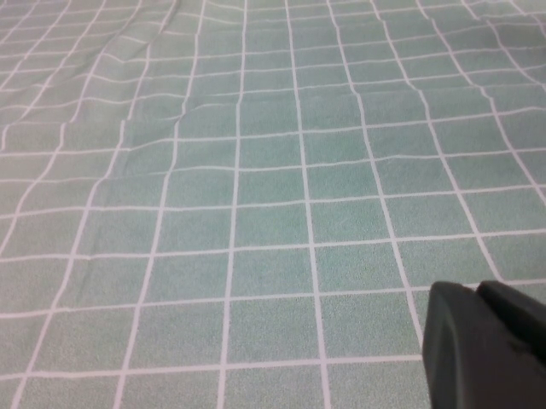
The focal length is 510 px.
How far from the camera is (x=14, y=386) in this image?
0.839 ft

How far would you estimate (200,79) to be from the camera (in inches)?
19.02

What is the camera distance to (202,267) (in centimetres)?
30.3

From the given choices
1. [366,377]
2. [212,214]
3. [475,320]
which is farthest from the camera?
[212,214]

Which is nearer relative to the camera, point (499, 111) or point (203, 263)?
point (203, 263)

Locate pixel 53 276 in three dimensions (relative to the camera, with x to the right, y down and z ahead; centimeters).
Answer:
(-12.9, 3.9, 30.9)

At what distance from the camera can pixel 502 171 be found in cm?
34.2

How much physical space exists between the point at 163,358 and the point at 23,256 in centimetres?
12.7

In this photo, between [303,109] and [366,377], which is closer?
[366,377]

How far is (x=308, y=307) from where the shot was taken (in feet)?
0.90

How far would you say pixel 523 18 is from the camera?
20.49 inches

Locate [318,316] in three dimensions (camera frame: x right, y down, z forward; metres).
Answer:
(0.025, 0.055, 0.270)

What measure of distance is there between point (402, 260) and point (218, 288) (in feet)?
0.34

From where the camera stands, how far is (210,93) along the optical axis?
1.511 feet

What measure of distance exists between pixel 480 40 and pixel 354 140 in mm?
205

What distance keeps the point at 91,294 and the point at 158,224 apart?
0.203 feet

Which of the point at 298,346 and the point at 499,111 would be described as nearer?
the point at 298,346

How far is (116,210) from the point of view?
0.35 metres

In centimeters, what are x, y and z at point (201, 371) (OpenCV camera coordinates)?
(-3.3, 7.8, 25.2)

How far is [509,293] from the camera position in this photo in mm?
100

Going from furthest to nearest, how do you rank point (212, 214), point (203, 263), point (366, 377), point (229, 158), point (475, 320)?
1. point (229, 158)
2. point (212, 214)
3. point (203, 263)
4. point (366, 377)
5. point (475, 320)

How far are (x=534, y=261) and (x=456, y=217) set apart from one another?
4.9 cm

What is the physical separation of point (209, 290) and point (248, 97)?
0.706ft
